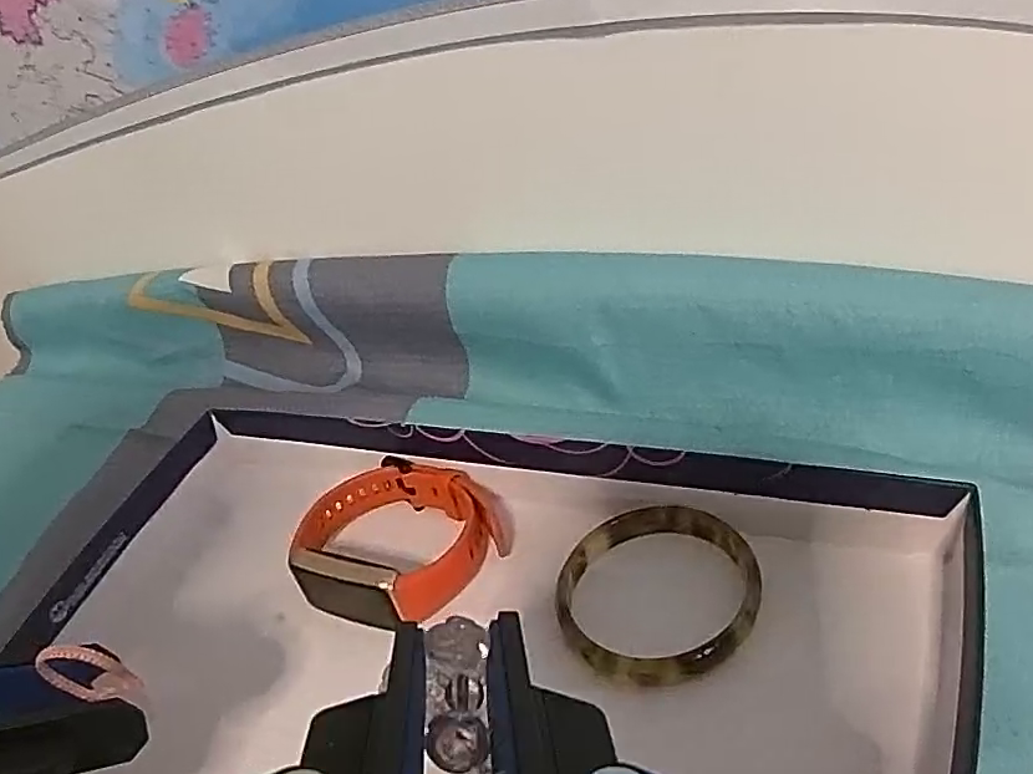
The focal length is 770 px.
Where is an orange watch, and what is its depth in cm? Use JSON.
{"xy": [380, 596], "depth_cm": 23.1}
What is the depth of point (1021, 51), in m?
0.166
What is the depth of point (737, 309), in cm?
26.8
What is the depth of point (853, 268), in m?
0.248
